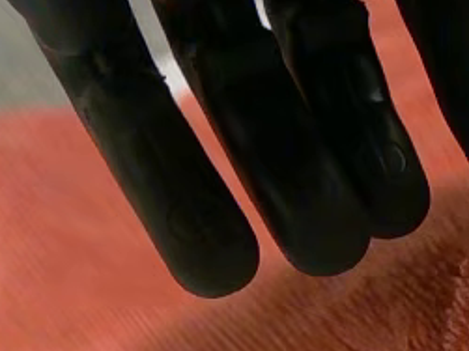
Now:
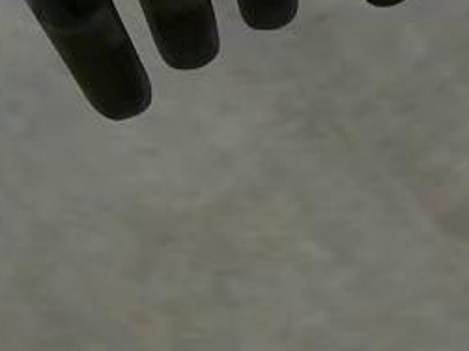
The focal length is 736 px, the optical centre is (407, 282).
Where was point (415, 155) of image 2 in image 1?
out of view
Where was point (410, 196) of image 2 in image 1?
out of view
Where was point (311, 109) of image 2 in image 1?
out of view
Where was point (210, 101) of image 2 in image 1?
out of view
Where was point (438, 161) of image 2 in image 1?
out of view
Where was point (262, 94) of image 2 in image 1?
out of view
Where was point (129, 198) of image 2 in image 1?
out of view
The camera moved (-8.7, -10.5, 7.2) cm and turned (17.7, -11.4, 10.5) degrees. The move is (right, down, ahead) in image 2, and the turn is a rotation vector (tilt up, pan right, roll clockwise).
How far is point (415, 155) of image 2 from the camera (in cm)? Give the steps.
Match in image 1: out of view, so can't triangulate
Depth ≈ 64.3 cm
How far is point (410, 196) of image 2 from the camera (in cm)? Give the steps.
Match in image 1: out of view, so can't triangulate
Depth ≈ 64.1 cm
